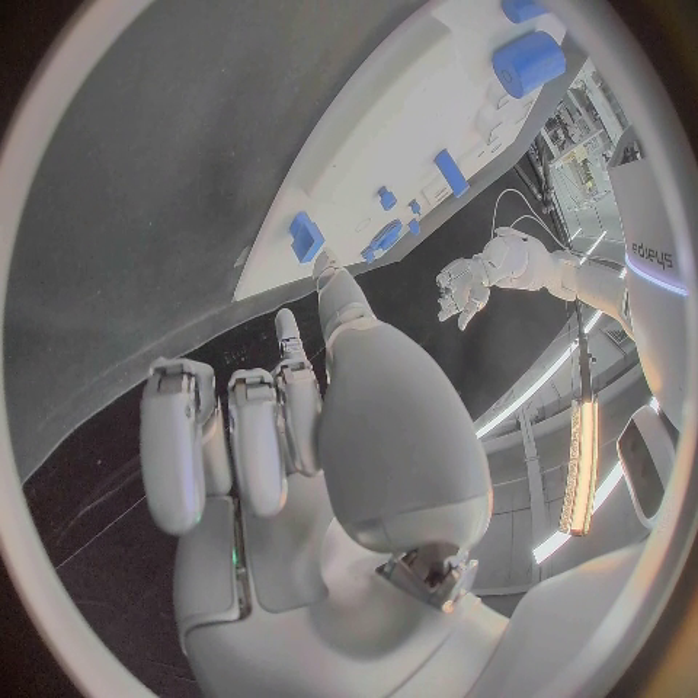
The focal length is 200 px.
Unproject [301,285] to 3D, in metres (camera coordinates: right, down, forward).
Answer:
(-0.060, -0.076, 0.284)

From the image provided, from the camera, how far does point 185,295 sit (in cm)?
12.0

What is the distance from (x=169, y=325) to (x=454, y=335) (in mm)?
1263

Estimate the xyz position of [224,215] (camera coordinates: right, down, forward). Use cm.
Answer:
(-7.0, -6.3, 9.4)

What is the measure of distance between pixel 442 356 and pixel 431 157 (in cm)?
113.4

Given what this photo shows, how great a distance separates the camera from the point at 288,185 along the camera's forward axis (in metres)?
0.104

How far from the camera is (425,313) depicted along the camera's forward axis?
107.7 centimetres

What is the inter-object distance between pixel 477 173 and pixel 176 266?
0.512 m

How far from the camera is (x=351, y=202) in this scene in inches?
5.41

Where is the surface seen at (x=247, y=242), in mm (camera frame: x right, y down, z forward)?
(-70, -64, 128)

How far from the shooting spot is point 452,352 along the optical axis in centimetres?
110.3

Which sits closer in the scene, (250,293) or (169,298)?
(169,298)

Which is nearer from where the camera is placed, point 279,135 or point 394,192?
point 279,135

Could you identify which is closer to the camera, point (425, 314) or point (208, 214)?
point (208, 214)

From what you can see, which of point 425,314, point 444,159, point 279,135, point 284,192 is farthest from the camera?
point 425,314

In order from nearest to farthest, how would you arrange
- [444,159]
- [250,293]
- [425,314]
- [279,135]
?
[279,135]
[444,159]
[250,293]
[425,314]

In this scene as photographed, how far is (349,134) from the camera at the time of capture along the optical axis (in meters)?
0.078

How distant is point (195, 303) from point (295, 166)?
4.63 inches

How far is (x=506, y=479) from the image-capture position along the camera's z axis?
1874 millimetres

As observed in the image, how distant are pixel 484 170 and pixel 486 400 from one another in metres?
1.217

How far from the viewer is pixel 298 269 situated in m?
0.220

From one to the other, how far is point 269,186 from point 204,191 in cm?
4.1

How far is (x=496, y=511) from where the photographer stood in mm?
1818
